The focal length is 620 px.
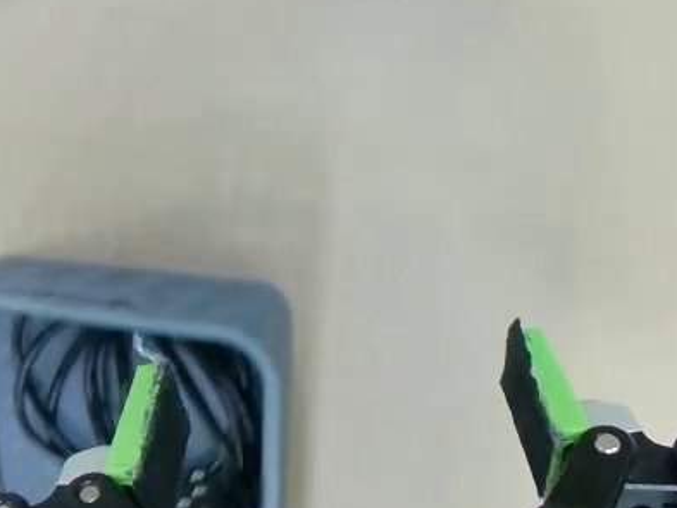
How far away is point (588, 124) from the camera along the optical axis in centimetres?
33.0

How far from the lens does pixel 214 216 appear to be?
1.140 feet

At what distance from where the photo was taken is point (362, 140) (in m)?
0.337

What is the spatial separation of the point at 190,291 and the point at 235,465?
0.423 ft

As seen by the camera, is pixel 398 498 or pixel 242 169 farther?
pixel 398 498

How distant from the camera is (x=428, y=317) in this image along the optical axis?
1.153 feet

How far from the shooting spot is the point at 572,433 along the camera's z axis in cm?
10.4

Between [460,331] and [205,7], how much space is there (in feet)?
0.769

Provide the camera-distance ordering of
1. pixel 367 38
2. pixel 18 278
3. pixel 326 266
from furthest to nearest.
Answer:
pixel 326 266 → pixel 367 38 → pixel 18 278

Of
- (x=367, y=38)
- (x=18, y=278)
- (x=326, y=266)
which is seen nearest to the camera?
(x=18, y=278)

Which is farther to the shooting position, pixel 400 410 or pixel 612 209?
pixel 400 410

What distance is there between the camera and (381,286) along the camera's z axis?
350 mm

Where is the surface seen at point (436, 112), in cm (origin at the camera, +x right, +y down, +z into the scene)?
(5.4, -7.7, 33.3)

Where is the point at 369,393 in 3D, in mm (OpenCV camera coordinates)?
(18, 82, 360)

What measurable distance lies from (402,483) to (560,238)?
0.577ft

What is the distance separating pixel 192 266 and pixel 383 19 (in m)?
0.176

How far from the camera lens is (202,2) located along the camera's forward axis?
0.328 meters

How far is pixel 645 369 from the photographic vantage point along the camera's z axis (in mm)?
352

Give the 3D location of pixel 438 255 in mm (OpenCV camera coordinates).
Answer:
(56, 1, 346)

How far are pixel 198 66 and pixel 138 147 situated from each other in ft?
0.190

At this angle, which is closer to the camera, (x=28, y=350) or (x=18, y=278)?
(x=18, y=278)

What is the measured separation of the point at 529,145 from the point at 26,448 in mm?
376

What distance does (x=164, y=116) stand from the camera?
340mm
